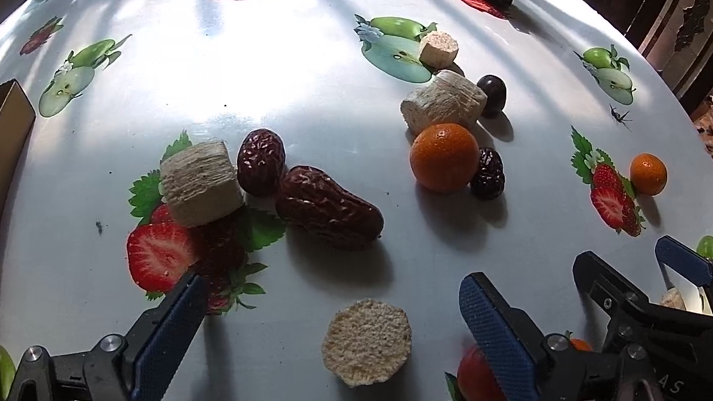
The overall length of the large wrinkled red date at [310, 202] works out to 4.3 cm.
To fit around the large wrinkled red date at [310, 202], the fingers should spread 2.0 cm.
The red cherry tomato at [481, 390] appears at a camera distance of 8.8 cm.
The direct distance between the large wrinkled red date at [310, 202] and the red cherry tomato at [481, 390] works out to 9.6 cm.
